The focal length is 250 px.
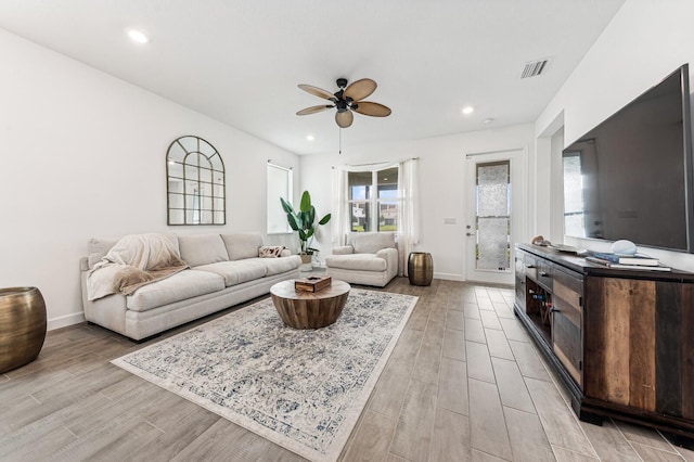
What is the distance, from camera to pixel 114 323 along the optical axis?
7.63 ft

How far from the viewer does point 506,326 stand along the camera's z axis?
2.60 m

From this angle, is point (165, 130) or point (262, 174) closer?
point (165, 130)

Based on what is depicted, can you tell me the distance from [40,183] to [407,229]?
486 centimetres

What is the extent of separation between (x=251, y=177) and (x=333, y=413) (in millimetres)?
4343

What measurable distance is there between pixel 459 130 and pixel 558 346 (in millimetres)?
3850

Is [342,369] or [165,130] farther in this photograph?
[165,130]

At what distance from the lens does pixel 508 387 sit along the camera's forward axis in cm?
163

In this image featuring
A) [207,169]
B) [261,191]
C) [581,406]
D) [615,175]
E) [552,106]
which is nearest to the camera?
[581,406]

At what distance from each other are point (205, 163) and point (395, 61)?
3.11m

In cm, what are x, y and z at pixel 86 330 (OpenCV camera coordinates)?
(-259, 99, 250)

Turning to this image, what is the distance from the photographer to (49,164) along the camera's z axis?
8.07ft

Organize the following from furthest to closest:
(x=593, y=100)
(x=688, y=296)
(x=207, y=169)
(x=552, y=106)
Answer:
(x=207, y=169)
(x=552, y=106)
(x=593, y=100)
(x=688, y=296)

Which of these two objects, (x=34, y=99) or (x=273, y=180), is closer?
(x=34, y=99)

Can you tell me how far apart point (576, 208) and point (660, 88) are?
1.16m

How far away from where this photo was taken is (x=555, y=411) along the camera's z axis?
4.66ft

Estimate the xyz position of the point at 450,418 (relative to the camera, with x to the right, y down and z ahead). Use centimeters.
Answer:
(56, 101, 136)

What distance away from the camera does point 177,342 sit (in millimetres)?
2227

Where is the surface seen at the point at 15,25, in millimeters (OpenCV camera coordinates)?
(-2811, -1743, 2139)

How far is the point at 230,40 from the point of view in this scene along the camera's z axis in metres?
2.27

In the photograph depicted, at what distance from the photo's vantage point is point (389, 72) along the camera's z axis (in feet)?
8.99

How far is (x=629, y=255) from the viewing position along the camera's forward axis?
1422 millimetres

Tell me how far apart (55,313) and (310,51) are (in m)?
3.60
